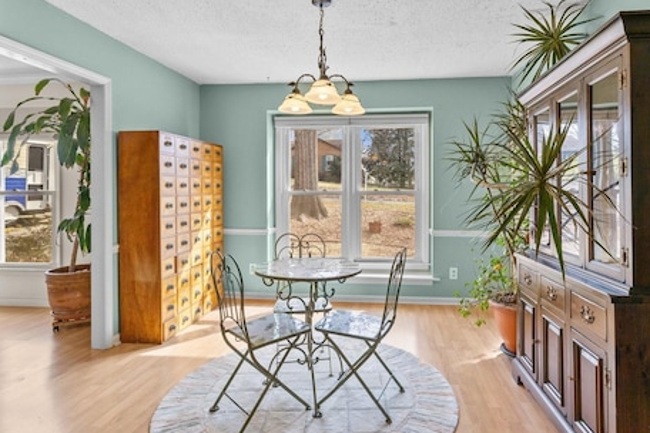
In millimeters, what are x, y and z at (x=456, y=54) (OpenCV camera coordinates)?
(1216, -1487, 3729)

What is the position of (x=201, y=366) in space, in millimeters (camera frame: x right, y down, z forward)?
(-889, 1097, 3252)

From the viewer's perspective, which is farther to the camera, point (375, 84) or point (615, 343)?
point (375, 84)

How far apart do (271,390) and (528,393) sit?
1.63 meters

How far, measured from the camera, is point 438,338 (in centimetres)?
368

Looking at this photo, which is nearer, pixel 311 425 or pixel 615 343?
pixel 615 343

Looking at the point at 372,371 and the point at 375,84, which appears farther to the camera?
the point at 375,84

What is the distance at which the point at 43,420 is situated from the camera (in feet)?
8.52

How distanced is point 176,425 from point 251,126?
3.38 metres

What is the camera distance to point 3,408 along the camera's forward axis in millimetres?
2767

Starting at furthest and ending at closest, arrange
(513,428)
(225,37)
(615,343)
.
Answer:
(225,37), (513,428), (615,343)

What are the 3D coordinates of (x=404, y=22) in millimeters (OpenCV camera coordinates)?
(587, -1433, 3011)

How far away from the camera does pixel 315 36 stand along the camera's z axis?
3.35 m

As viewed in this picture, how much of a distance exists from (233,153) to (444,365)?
10.9 ft

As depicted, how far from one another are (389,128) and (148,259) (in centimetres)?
287

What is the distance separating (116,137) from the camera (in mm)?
3720

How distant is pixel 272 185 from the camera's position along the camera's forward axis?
5158mm

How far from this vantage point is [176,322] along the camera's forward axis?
13.0ft

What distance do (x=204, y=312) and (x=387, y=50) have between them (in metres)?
3.18

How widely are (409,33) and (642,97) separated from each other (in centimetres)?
206

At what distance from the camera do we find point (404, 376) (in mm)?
2919

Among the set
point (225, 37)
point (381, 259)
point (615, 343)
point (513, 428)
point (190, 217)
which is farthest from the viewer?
point (381, 259)

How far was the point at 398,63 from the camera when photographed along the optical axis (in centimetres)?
402
